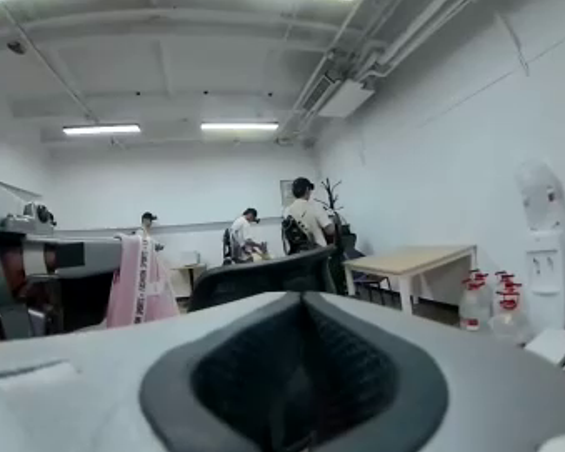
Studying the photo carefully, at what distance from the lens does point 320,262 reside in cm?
53.2

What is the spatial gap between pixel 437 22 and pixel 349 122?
103.72 inches

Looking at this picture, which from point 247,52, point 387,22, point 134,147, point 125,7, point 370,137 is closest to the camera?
point 125,7

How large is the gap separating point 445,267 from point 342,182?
258.3 cm

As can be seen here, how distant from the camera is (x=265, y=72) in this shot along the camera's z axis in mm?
3380

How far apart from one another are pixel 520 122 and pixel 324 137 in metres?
4.07

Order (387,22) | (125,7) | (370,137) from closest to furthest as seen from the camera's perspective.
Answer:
(125,7) → (387,22) → (370,137)

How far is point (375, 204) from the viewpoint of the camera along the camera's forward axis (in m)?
3.78

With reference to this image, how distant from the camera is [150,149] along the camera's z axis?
486.8 centimetres

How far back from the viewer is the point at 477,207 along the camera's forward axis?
2.09 m

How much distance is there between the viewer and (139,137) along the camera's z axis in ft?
14.62

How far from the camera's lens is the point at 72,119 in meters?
3.67

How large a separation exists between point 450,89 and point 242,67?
111.66 inches

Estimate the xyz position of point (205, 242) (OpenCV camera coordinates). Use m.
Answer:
(-1.572, 0.368, 5.200)

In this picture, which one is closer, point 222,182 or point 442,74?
point 442,74

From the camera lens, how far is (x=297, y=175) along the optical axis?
18.664 ft

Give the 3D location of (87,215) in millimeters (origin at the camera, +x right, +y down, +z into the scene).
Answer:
(-3988, -34, 4566)

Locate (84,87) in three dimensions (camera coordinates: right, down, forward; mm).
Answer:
(-3289, -2042, 3118)

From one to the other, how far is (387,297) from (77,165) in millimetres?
6289

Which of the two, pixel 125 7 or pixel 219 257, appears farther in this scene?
pixel 219 257

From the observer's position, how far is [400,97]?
2817 mm

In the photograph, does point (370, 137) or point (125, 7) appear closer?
point (125, 7)

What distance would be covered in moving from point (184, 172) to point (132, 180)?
1.09 meters
